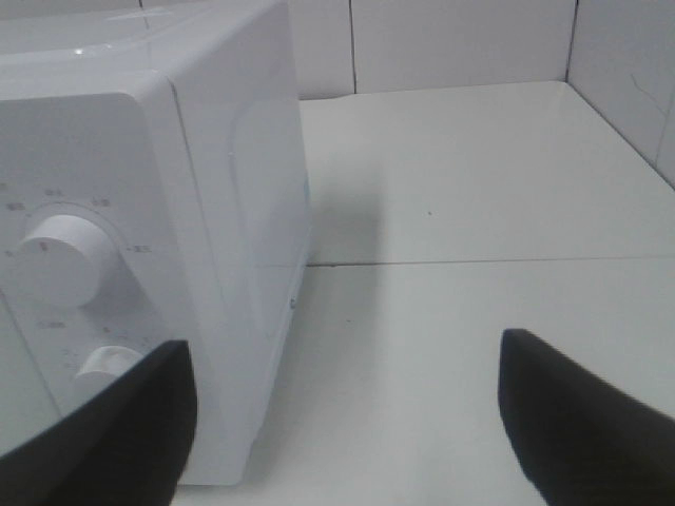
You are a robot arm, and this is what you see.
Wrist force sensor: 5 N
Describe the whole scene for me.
A white, box-shaped appliance with two round knobs on its front stands on the left. The rest of the view is a plain pale surface divided into large panels or tiles by thin dark lines. Two dark gripper fingers reach in from the bottom corners, with nothing between them.
Can you tell how far the point located at (464, 41) is from the camera? (Unit: mm) Digits only.
864
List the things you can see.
White appliance, two knobs, pale panelled surface, gripper fingers
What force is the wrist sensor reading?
5 N
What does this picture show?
It shows a white appliance with round knobs beside a bare, pale panelled surface, seen from behind a dark two-fingered gripper.
